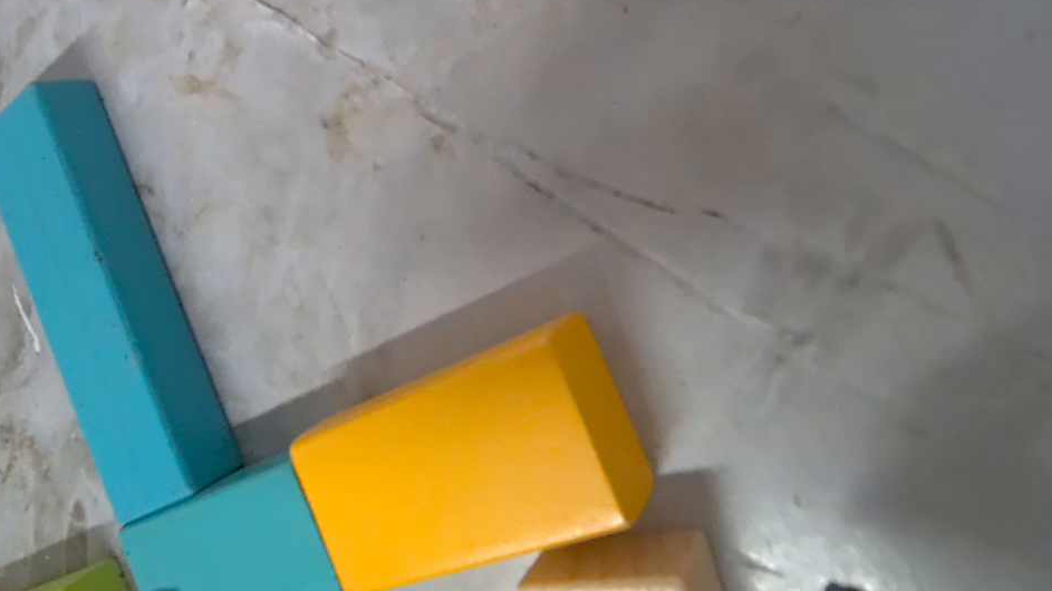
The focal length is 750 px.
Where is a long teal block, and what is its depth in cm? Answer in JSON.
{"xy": [155, 427], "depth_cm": 15.7}
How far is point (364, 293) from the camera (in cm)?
14.5
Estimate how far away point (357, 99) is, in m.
0.140
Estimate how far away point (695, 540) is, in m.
0.117
